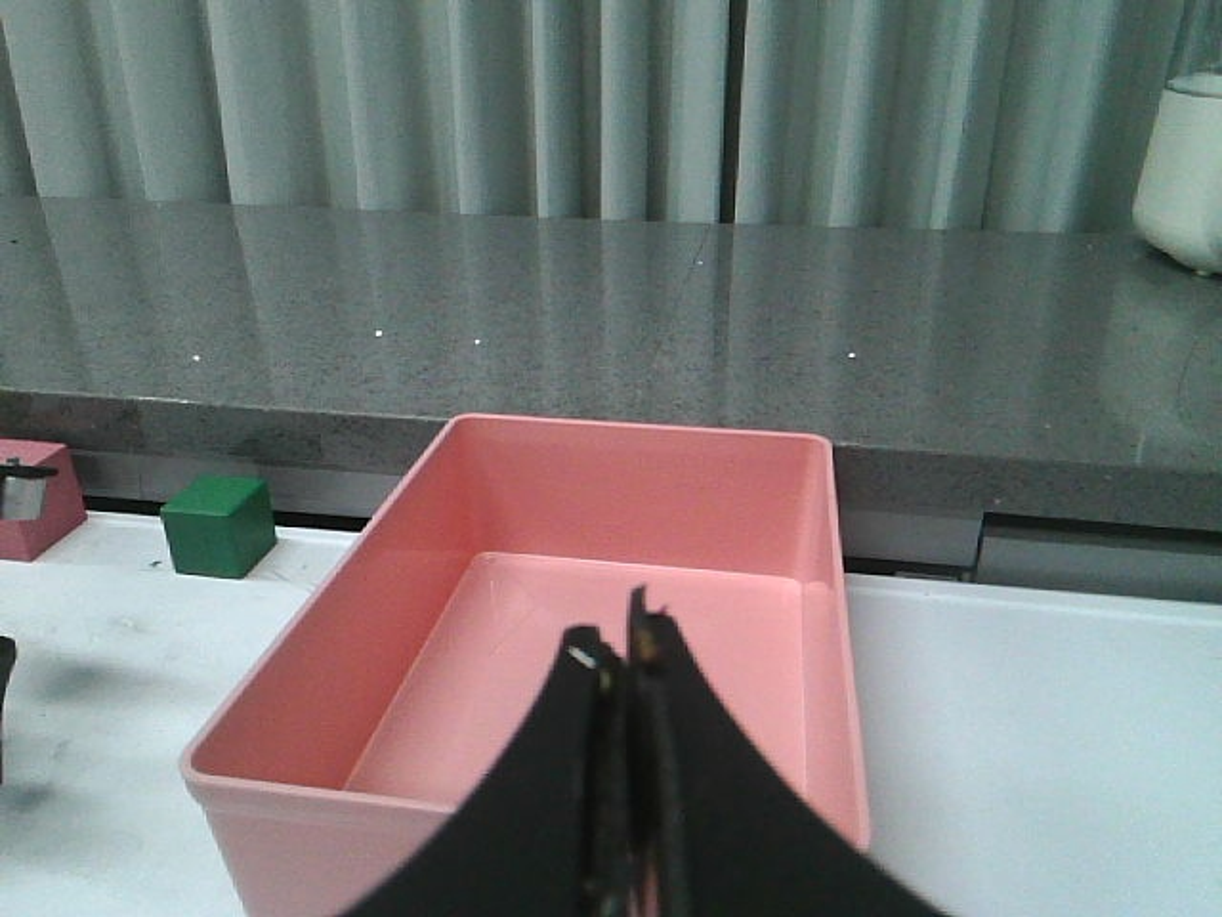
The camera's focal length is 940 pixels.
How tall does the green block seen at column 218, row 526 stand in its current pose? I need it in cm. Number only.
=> 5.0
